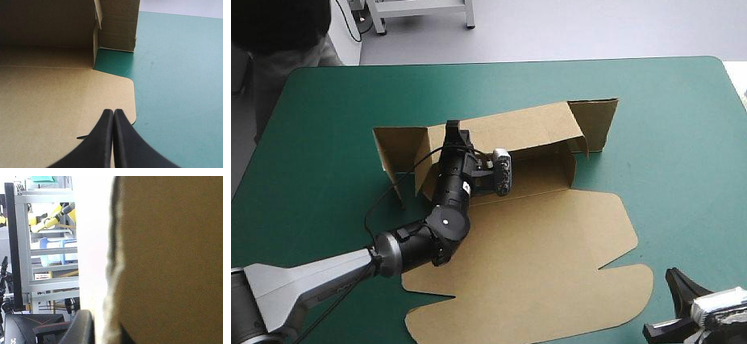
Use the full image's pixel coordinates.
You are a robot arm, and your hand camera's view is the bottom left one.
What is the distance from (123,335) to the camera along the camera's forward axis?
9.3 centimetres

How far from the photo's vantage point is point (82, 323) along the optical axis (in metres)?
0.10

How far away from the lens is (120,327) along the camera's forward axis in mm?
94

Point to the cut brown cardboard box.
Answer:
(198, 246)

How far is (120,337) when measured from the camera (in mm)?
91
